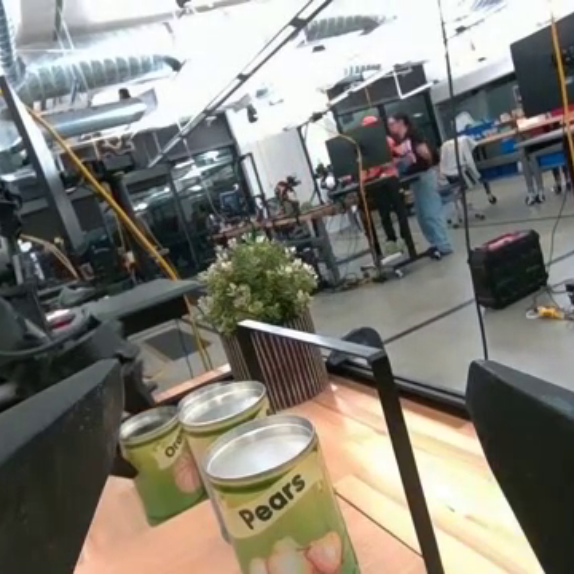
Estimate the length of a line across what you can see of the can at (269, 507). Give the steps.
True size ~ 6.0 cm
Edge pixels: (226, 522), (332, 487)
Size in the image = sqrt((332 - 226)**2 + (522 - 487)**2) = 112 px
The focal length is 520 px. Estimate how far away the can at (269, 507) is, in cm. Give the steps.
Distance from the camera = focal length * true size / size in the image = 520 * 6.0 / 112 = 27.9 cm
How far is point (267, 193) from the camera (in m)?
5.038
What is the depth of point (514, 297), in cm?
317.3
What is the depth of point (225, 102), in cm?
502.6
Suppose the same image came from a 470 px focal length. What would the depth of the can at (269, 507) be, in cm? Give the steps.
Distance from the camera = focal length * true size / size in the image = 470 * 6.0 / 112 = 25.2 cm
